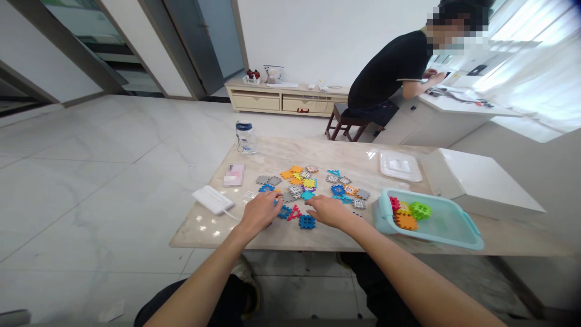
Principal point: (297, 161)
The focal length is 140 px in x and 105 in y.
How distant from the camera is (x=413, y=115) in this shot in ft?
3.147

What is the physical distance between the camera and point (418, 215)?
1.626ft

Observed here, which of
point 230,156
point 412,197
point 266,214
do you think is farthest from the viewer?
point 230,156

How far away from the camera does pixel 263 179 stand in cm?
61.9

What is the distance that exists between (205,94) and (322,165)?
8.206 ft

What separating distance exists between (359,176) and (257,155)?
0.520 m

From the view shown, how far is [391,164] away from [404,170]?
0.218 feet

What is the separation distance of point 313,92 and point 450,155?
1489 mm

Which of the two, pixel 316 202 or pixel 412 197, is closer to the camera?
pixel 316 202

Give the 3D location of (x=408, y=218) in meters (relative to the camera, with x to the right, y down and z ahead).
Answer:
(0.369, 0.254, 0.479)

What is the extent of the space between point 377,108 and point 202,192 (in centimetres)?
129.4

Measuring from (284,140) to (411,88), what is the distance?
2.800 feet

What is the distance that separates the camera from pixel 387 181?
26.31 inches

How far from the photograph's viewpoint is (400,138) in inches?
41.56

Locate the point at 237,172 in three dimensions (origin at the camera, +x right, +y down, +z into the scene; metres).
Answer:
(-0.268, 0.071, 0.639)

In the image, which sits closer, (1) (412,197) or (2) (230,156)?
(1) (412,197)

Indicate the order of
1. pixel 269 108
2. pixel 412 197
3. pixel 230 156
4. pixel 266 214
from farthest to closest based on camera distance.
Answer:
pixel 269 108
pixel 230 156
pixel 412 197
pixel 266 214

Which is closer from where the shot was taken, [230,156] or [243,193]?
[243,193]

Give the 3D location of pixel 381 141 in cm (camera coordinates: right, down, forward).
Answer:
(73.5, -22.4, 126.9)

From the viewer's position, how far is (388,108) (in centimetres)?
108.6

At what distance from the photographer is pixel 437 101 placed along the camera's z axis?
2.876 feet

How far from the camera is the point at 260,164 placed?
683 mm

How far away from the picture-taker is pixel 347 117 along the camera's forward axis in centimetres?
136.7
